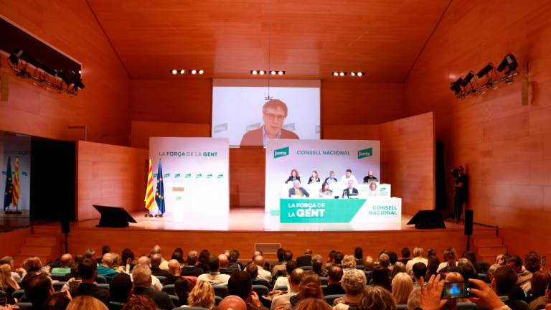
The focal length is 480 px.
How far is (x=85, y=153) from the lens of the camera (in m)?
10.9

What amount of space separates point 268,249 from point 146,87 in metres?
9.02

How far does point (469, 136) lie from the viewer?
11266 mm

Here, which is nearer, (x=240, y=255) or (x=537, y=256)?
(x=537, y=256)

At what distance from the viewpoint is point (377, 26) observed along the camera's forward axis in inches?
517

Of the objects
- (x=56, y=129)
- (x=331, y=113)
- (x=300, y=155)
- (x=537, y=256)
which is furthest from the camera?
(x=331, y=113)

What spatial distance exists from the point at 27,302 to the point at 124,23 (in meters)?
10.8

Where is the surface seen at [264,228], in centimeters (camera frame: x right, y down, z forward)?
(-22, 146, 959)

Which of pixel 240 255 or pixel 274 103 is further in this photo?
pixel 274 103

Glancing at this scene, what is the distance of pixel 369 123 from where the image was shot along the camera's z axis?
1617 centimetres

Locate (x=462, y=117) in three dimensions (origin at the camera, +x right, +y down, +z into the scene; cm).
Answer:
(452, -91, 1164)

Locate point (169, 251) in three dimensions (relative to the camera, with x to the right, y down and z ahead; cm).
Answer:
(-203, 185, 923)

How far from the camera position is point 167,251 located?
9211 millimetres

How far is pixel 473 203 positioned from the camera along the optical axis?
438 inches

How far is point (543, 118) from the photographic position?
8438 mm

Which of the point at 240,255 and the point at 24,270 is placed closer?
the point at 24,270

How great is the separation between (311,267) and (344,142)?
24.8 ft

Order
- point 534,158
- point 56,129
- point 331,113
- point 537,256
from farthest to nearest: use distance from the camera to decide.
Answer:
1. point 331,113
2. point 56,129
3. point 534,158
4. point 537,256

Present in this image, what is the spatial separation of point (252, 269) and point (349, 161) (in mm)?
8797

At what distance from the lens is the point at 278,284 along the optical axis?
16.3 ft

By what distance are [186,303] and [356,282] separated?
150 centimetres

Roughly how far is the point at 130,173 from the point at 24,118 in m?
4.03

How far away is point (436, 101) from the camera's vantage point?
13305 mm
